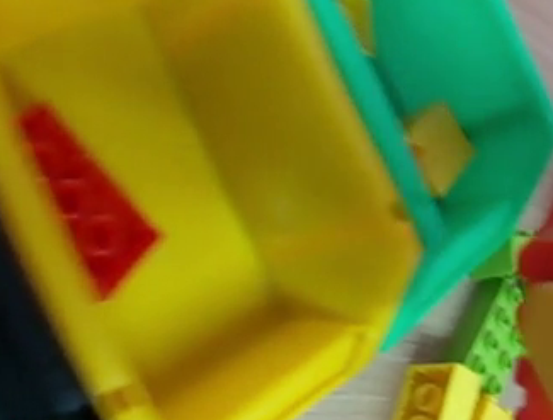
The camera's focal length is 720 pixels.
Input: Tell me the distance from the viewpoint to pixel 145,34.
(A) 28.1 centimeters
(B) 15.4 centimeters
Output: A
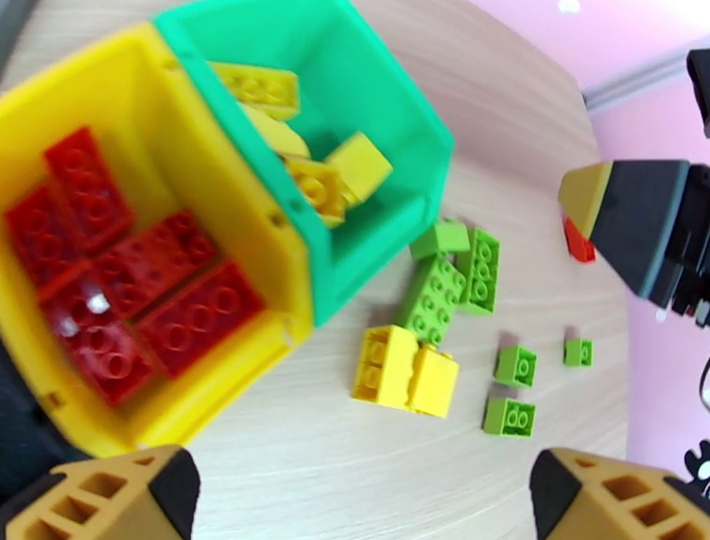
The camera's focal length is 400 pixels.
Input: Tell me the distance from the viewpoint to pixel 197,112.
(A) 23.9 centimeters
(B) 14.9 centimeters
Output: B
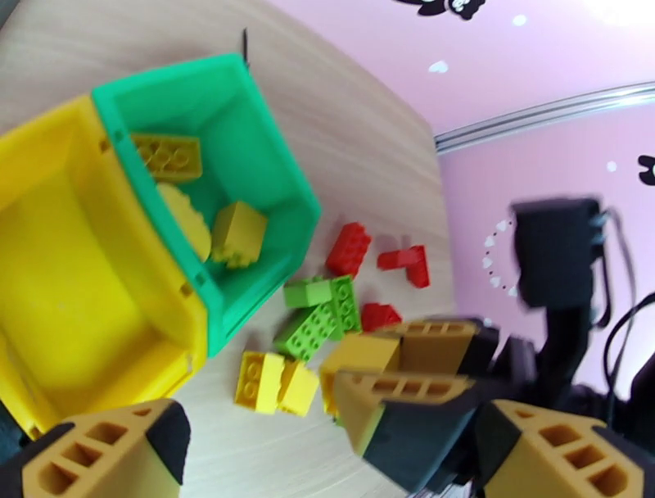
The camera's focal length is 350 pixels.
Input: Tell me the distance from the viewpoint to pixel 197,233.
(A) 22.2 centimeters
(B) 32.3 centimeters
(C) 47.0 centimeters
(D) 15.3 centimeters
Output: A
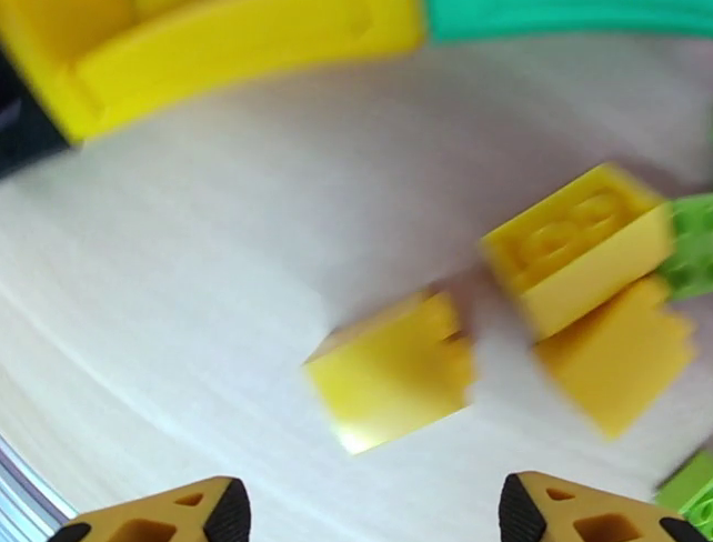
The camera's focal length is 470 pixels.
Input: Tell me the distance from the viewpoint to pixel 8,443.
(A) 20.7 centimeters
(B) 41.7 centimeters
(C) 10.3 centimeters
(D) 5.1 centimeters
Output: A
